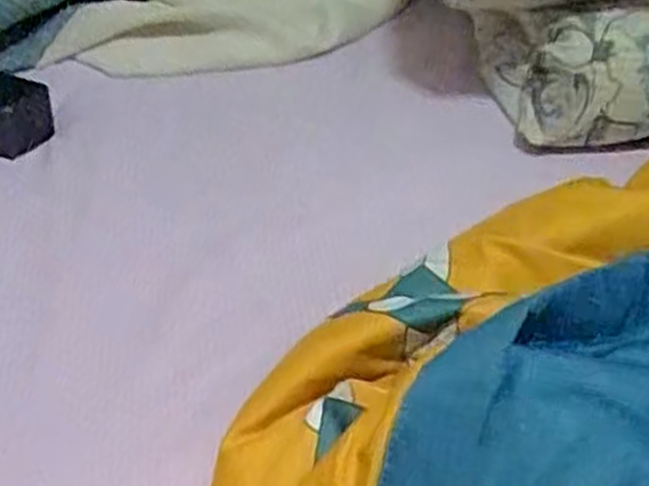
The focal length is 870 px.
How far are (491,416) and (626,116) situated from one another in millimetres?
315

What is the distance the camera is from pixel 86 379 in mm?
718

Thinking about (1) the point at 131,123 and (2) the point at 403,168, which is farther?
(1) the point at 131,123

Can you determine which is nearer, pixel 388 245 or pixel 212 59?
pixel 388 245

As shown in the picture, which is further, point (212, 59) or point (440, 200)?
point (212, 59)

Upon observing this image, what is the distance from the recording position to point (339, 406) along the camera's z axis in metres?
0.419

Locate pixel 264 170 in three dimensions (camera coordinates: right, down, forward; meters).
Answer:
(-0.050, -0.060, 0.716)

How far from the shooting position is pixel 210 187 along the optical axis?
0.717 meters

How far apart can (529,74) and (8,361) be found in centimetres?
47.6

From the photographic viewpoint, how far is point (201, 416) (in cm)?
70.4

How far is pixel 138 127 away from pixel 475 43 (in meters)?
0.295

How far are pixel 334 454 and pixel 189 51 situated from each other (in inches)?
18.17

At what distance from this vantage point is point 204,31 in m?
0.763

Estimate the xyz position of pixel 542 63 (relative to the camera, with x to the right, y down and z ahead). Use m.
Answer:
(0.152, -0.126, 0.615)

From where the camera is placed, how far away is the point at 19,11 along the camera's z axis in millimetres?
759

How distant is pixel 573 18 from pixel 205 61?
0.316 m

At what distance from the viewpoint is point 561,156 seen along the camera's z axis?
63.2 centimetres

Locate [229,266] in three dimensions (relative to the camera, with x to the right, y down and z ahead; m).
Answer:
(-0.077, 0.019, 0.703)

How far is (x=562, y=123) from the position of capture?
2.026 ft

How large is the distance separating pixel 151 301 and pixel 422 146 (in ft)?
0.830

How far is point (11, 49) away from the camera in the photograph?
74.1 cm
